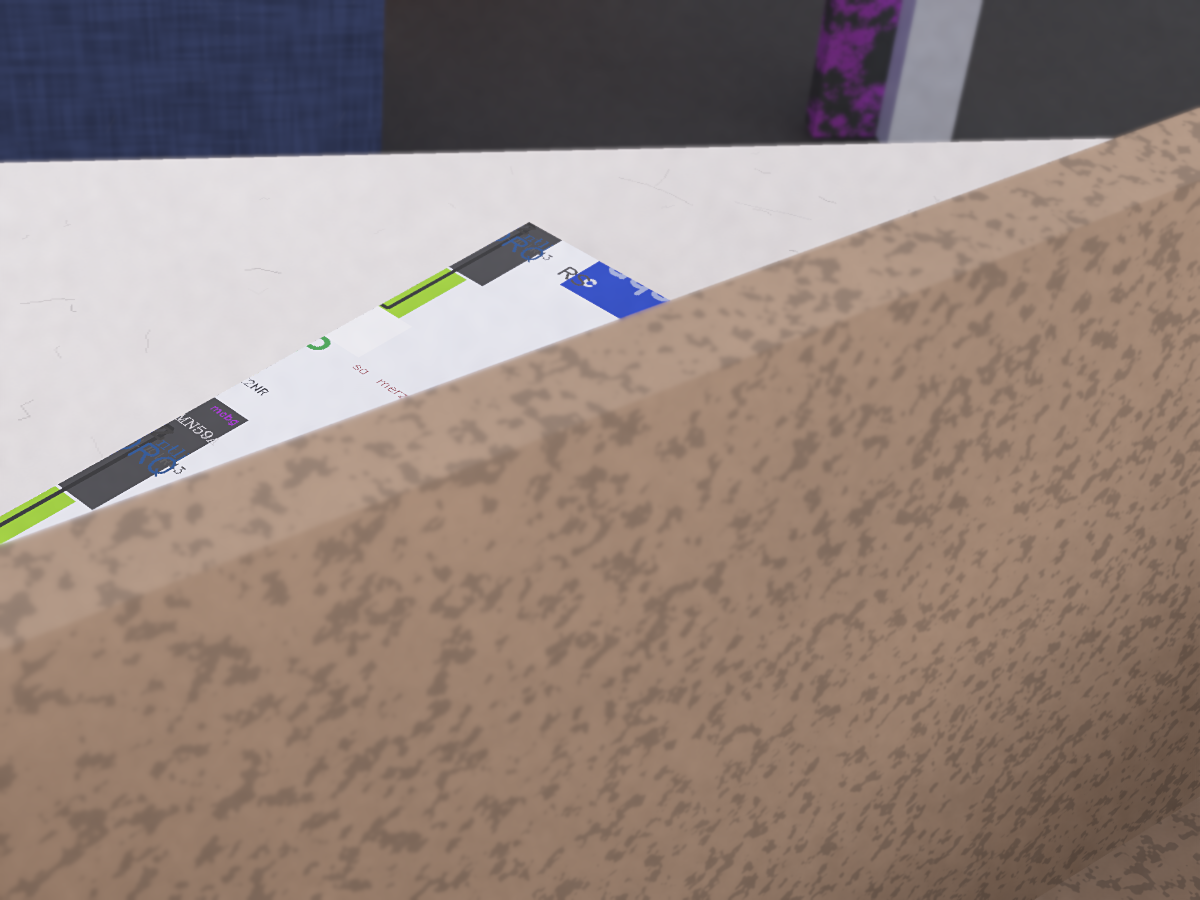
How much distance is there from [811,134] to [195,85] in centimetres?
73.2

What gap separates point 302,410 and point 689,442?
0.808ft

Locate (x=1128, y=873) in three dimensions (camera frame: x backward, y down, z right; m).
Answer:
(-0.393, 0.082, 0.102)

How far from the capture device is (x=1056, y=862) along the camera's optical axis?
38.2 cm

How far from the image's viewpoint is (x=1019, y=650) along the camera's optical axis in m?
0.319

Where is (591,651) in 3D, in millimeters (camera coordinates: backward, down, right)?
(-245, 24, -1)

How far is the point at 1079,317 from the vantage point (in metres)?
0.271

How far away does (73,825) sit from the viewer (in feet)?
0.675

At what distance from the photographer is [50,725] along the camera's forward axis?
19.5 centimetres

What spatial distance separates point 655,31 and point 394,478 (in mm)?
1993

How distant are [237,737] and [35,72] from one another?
1.328 metres

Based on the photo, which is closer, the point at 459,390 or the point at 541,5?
the point at 459,390

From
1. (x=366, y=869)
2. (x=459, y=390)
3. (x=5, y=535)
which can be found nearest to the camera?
(x=459, y=390)

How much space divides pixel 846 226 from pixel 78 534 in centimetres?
39.5

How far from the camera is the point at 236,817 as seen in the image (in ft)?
0.726

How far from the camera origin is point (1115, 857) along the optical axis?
39.6cm

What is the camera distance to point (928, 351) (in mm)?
253

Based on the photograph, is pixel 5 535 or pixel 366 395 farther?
pixel 366 395

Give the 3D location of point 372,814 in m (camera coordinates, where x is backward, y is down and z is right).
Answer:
(-0.237, 0.042, -0.026)

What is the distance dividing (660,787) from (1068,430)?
7.6cm

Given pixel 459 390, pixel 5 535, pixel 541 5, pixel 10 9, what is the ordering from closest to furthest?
pixel 459 390 < pixel 5 535 < pixel 10 9 < pixel 541 5

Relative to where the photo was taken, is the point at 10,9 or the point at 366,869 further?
the point at 10,9

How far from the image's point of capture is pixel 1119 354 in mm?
283
